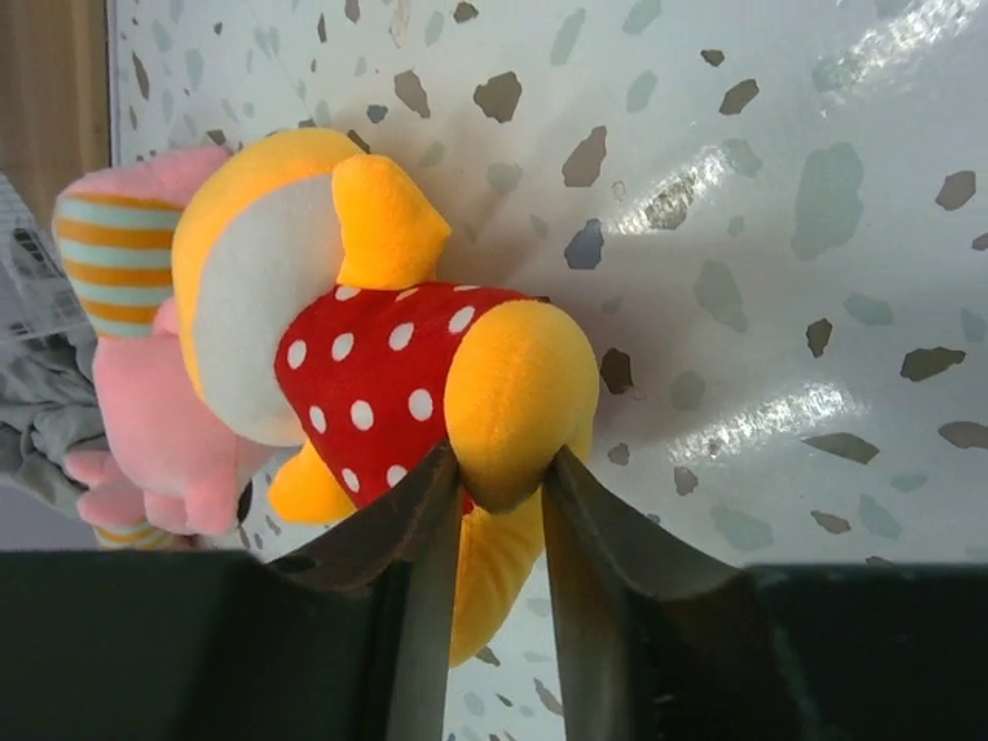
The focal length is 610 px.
To bring the tool in line with the yellow toy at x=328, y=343, nudge it left.
Depth-wise, along the approach, the yellow toy lies in front of the fingers by 35 millimetres.
